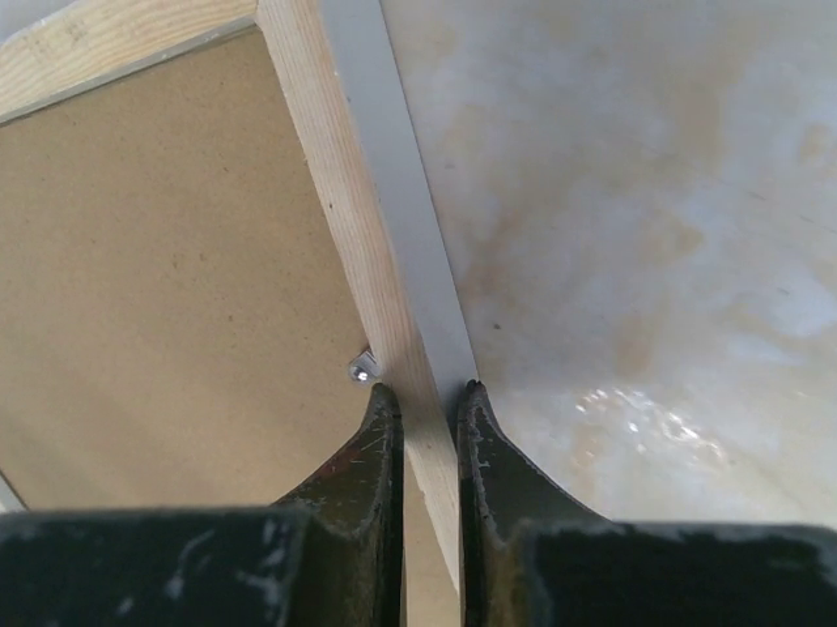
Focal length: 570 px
- lateral correction for the wood strip near (106, 38): Left.
